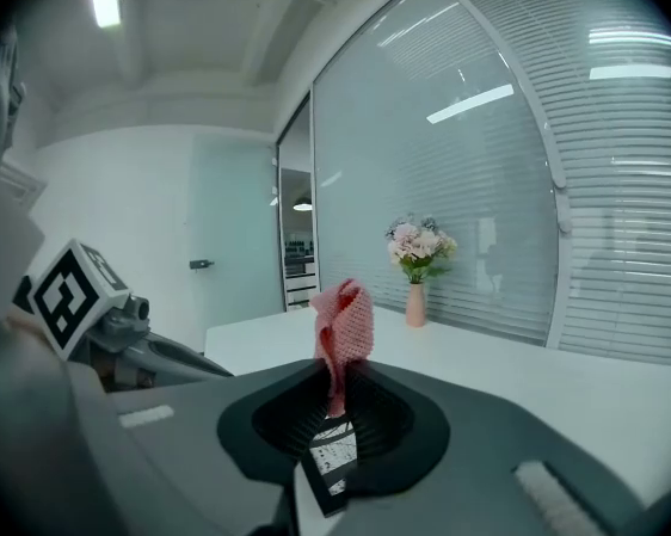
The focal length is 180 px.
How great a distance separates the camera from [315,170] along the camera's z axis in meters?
1.057

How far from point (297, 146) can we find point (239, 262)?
149.0 cm

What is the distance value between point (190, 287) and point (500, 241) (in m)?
2.061

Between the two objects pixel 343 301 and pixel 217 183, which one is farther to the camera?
pixel 217 183

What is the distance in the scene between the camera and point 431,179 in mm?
477

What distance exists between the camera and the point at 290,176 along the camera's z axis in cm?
219.2

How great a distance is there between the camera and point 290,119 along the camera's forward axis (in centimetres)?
144.8

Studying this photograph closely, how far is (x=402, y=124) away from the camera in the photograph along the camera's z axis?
51.6 centimetres

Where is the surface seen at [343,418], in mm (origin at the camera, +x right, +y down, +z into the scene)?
(9, 202, 199)

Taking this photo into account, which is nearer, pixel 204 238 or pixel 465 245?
pixel 465 245

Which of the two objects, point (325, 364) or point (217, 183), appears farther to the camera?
point (217, 183)

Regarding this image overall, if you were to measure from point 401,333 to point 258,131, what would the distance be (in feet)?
7.936

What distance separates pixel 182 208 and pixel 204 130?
2.941 feet

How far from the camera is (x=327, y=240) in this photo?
1.010 m

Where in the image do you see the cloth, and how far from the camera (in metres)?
[345,320], 0.102 metres

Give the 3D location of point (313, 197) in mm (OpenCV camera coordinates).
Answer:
(-141, -447, 1094)

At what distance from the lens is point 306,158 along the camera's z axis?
213.4cm

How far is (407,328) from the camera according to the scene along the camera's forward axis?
479 millimetres
